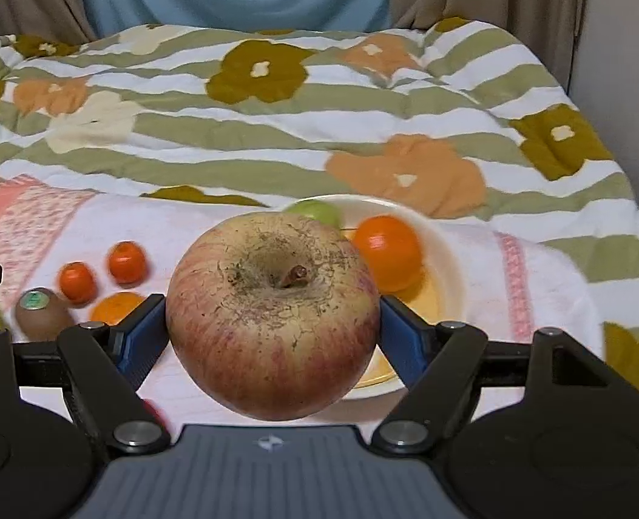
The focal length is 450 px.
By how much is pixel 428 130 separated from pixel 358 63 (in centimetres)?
31.2

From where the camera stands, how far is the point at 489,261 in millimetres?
396

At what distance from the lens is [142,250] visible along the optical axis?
1.270 ft

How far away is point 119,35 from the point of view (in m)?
1.26

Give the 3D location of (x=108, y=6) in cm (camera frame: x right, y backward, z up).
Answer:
(-79.9, -139.8, 95.5)

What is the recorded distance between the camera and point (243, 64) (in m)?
1.01

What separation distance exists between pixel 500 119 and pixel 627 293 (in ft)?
1.54

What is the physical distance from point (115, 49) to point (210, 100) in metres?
0.56

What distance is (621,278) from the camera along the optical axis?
0.56m

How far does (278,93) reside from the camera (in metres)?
0.92

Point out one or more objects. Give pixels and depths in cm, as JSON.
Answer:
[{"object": "large russeted apple", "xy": [273, 313], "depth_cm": 11.4}, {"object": "pink-and-white cloth", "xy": [165, 222], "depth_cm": 44.2}, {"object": "striped floral quilt", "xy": [263, 113], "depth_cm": 90.4}, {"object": "kiwi", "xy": [42, 313], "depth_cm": 31.7}]

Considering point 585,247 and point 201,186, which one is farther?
point 201,186

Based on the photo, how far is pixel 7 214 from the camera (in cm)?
45.2

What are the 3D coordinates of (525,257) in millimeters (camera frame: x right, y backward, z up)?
(192, -393, -3)

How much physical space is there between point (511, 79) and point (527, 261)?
2.457 feet

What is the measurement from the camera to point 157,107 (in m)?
0.94

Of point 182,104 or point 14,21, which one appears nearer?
point 182,104

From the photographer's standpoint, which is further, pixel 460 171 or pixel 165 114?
pixel 165 114
